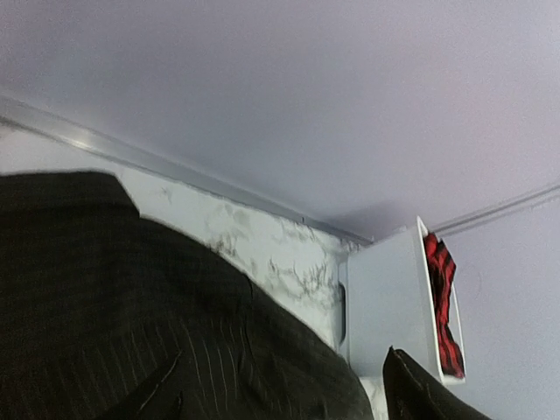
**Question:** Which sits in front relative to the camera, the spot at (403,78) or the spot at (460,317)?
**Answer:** the spot at (403,78)

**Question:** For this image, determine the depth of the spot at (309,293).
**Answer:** 17.3 inches

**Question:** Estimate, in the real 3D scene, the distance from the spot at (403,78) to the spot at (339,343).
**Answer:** 16.1 inches

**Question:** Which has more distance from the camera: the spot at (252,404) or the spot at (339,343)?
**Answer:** the spot at (339,343)

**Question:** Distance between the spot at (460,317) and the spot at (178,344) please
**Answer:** 28.0 inches

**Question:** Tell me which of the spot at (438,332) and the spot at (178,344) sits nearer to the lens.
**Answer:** the spot at (178,344)

